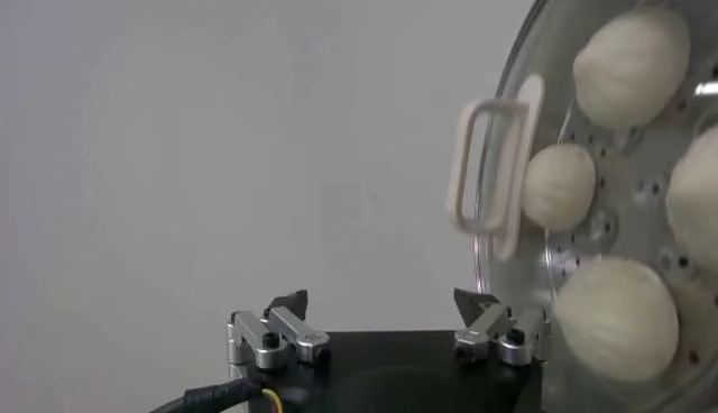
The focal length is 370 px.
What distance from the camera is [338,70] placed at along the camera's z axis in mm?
584

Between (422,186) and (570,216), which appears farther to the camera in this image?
(422,186)

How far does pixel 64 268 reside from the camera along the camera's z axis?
67.6 centimetres

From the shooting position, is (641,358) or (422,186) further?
(422,186)

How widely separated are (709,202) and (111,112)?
75.8 centimetres

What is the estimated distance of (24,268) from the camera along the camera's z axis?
2.222ft

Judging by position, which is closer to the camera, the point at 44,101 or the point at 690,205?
the point at 690,205

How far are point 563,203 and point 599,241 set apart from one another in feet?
0.14

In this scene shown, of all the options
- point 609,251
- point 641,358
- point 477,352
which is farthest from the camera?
point 609,251

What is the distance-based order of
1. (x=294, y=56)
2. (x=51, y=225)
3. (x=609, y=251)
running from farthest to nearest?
1. (x=51, y=225)
2. (x=294, y=56)
3. (x=609, y=251)

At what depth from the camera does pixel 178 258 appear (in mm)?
661

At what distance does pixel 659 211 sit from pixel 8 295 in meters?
0.97

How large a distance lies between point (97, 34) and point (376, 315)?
66.6 cm

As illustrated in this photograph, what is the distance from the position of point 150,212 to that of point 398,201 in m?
0.44

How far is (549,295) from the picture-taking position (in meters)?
0.35

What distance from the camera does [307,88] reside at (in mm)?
593

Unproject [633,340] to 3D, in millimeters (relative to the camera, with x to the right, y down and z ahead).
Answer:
(161, 75, 216)

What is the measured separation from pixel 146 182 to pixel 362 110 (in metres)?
0.40

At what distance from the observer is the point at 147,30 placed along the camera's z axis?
598mm

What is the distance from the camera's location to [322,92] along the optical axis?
592 millimetres

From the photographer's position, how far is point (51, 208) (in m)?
0.66

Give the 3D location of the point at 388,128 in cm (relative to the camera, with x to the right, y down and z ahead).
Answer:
(4.7, -13.5, 59.4)

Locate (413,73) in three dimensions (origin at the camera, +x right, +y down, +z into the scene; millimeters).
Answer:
(84, -216, 575)
